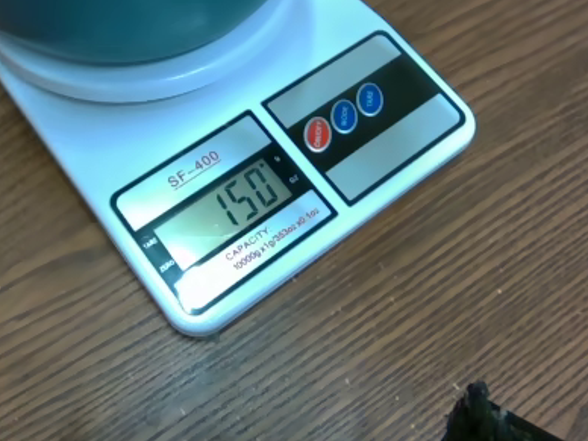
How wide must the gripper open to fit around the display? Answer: ~2.0 centimetres
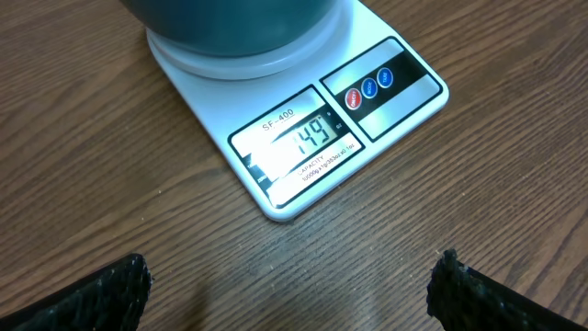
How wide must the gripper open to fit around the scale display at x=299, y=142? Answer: ~6.7 centimetres
